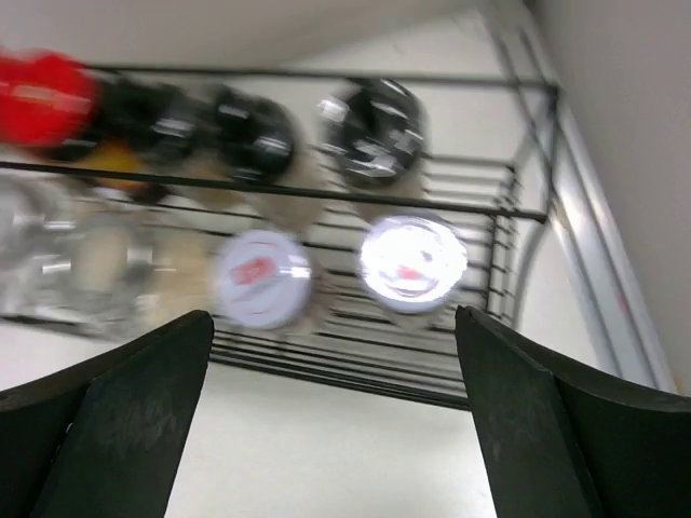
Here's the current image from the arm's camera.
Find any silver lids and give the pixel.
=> (x=411, y=262)
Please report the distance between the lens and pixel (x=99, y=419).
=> That's 83 mm.
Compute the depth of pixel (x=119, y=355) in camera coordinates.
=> The depth is 100 mm.
